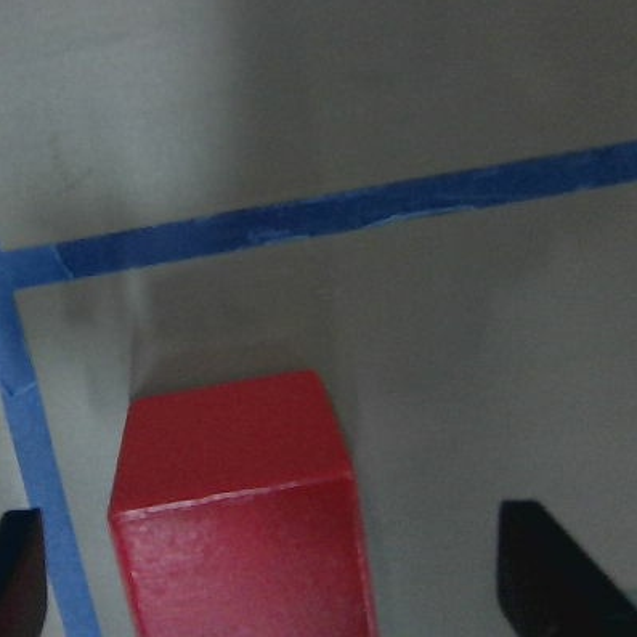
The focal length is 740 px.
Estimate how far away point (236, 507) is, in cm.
14.0
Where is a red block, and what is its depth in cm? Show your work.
Pixel: (238, 533)
Opposite edges: (113, 535), (356, 501)
Size in the image = √((356 − 113)² + (535 − 501)²) = 245 px
Physical size ≈ 4.6 cm
Distance from the camera = focal length × physical size / size in the image = 740 × 4.6 / 245 = 13.9 cm
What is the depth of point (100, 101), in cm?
16.4
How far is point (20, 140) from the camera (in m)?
0.166
